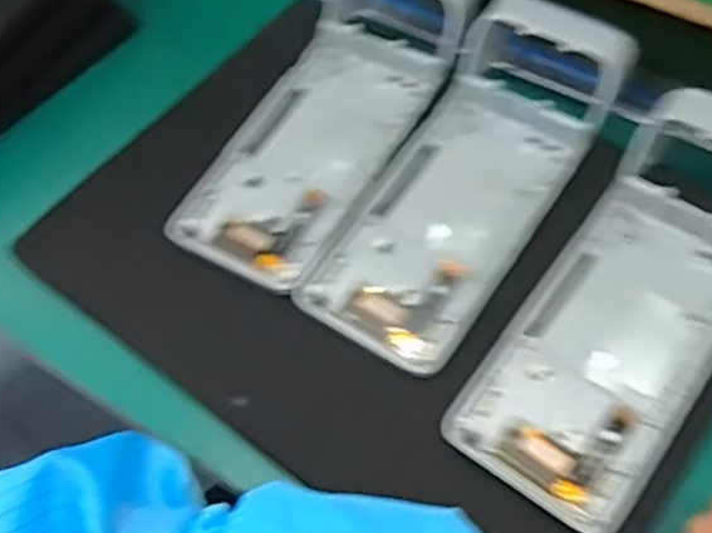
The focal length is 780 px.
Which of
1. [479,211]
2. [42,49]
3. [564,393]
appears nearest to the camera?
[564,393]

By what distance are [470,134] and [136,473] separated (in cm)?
25.9

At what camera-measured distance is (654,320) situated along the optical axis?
0.374 m

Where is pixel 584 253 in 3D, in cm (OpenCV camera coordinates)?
(11.6, -0.7, 39.4)

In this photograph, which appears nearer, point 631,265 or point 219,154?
point 631,265

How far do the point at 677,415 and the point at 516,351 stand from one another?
75 millimetres

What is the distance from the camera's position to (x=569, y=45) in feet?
1.349

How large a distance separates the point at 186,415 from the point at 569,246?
0.274 m

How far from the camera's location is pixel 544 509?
33.8 centimetres

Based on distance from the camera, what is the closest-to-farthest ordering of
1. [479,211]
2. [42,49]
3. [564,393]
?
[564,393] < [479,211] < [42,49]

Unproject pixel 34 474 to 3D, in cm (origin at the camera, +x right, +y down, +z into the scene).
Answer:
(-9.0, 5.8, 22.4)

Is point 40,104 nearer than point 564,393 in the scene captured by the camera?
No

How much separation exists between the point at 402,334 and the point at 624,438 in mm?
111

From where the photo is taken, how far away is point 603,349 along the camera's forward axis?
1.212 ft

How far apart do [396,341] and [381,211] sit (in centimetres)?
7.4

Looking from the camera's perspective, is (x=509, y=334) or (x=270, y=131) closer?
(x=509, y=334)

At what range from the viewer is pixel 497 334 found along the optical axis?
1.227 feet

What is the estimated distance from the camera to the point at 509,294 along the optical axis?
1.260 ft

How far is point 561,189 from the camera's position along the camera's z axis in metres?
0.415

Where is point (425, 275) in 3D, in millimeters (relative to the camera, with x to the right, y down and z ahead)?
(35, 4, 396)

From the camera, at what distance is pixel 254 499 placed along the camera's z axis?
0.857ft

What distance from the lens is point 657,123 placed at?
1.281 feet

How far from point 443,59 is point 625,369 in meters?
0.203
